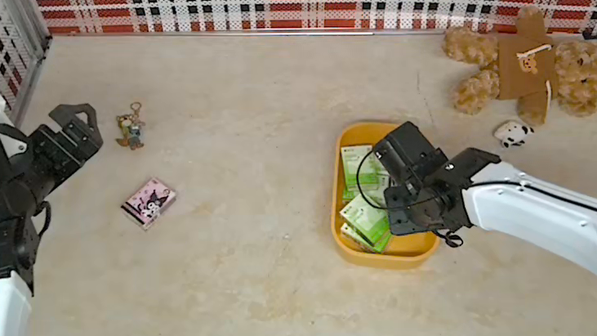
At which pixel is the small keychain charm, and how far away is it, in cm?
(131, 134), 107.0 cm
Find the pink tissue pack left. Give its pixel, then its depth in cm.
(153, 199), 97.2 cm
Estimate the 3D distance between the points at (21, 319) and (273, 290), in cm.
44.9
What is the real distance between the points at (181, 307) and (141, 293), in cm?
6.7
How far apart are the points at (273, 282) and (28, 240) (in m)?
0.444
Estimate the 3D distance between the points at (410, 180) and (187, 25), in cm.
71.5
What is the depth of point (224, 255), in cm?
94.3
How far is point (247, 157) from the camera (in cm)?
105.7
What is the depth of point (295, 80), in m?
1.172
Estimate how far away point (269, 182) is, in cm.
102.4
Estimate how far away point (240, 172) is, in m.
1.033
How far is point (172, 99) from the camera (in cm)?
114.7
